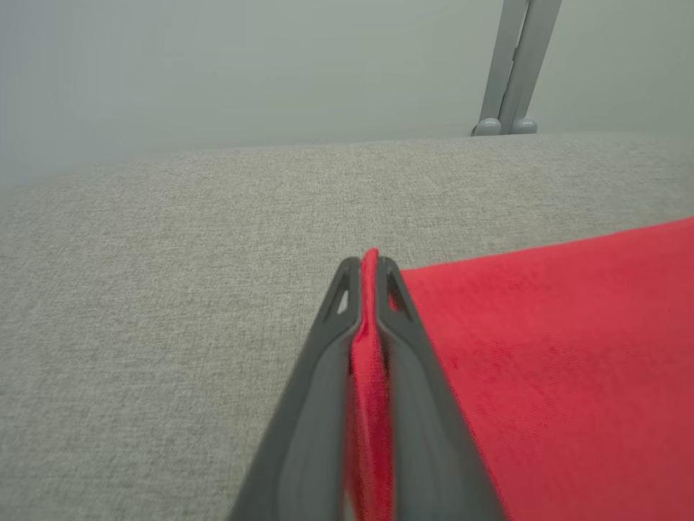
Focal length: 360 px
(1) The point at 459,173 farther than the point at 166,248 by?
(a) 3.0 cm
(b) 1.4 cm
(c) 0.7 cm
Solution: (a) 3.0 cm
(2) Estimate depth: the point at 173,232.
(a) 19.5 cm
(b) 9.3 cm
Solution: (a) 19.5 cm
(3) Depth reading at the point at 276,358?
(a) 6.9 cm
(b) 3.4 cm
(c) 13.9 cm
(d) 28.1 cm
Solution: (c) 13.9 cm
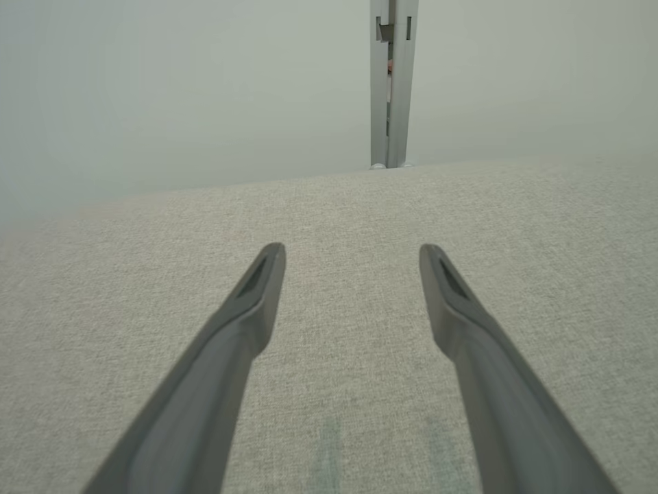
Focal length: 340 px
(4) Estimate depth: the grey upright post at pixel 398,83.
(a) 40.5 cm
(b) 58.8 cm
Solution: (b) 58.8 cm
(5) Depth reading at the point at 6,407?
(a) 59.8 cm
(b) 32.5 cm
(c) 9.6 cm
(d) 17.7 cm
Solution: (d) 17.7 cm
